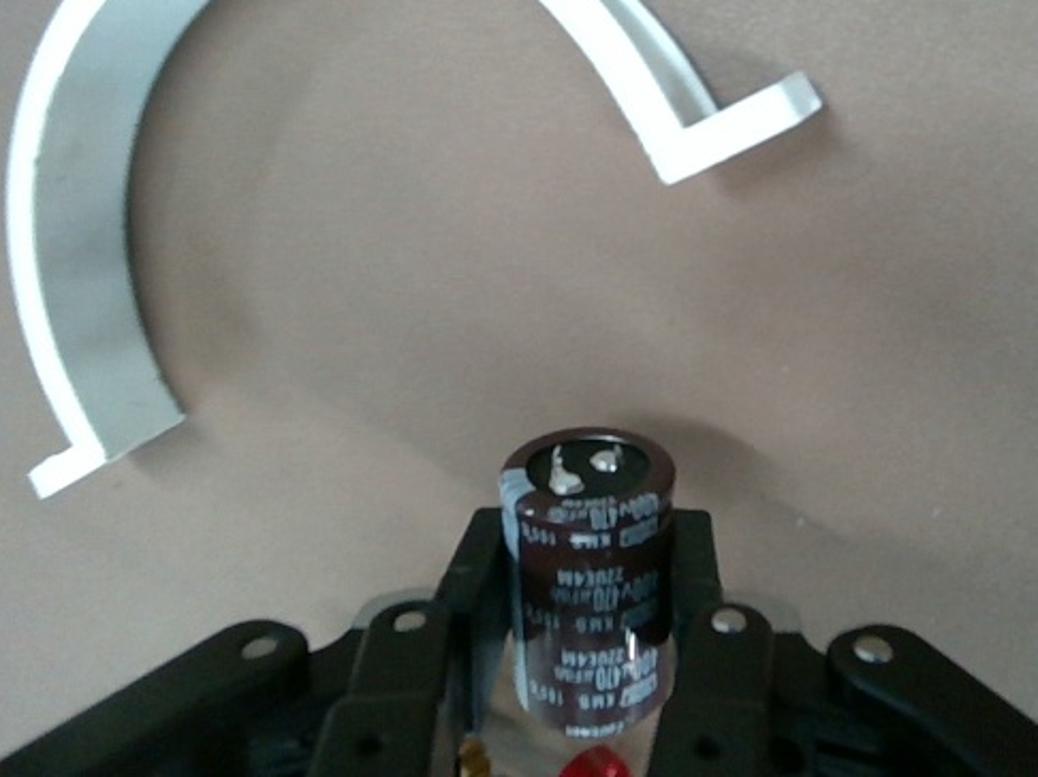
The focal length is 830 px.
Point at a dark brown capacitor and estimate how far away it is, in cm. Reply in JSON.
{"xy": [588, 573], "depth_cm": 13.6}
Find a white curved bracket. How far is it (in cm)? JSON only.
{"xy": [101, 137], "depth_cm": 18.7}
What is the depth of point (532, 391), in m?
0.18
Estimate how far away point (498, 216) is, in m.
0.18
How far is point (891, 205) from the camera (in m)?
0.16
